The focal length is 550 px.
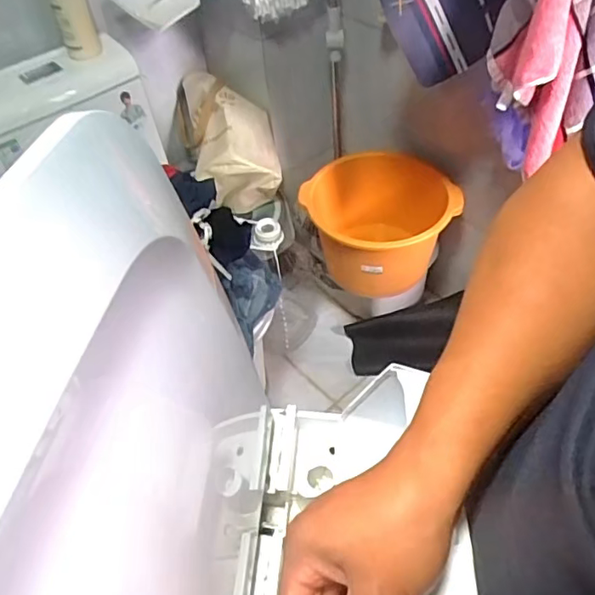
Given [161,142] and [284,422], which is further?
[161,142]

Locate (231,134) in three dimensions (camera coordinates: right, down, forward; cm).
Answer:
(-14.6, -36.1, 122.9)

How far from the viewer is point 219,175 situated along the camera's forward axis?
1246 mm

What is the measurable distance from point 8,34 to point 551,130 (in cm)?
92.8

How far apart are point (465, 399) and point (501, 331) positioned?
0.044 metres

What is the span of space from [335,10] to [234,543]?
1.022 metres

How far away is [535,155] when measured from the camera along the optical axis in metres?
0.884

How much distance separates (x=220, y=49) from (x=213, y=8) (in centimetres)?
12.1

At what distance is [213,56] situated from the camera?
115.7cm

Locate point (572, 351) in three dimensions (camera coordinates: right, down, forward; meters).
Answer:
(0.156, 0.031, 0.313)

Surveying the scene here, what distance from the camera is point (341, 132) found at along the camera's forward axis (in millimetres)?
1409

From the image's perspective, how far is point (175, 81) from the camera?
1170 mm

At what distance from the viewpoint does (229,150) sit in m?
1.234

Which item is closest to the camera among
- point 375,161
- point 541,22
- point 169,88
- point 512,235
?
point 512,235

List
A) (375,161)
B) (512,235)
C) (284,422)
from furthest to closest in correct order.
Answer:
(375,161) → (284,422) → (512,235)

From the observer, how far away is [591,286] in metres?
0.312

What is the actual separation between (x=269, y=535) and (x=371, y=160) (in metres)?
1.051

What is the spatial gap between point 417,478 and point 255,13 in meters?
0.985

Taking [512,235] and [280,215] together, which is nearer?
[512,235]

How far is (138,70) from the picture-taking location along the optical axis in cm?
107.9

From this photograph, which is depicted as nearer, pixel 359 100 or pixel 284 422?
pixel 284 422

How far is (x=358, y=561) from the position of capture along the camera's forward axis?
0.285 meters

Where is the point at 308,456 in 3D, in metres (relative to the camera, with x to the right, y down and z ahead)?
(0.010, 0.149, 0.520)
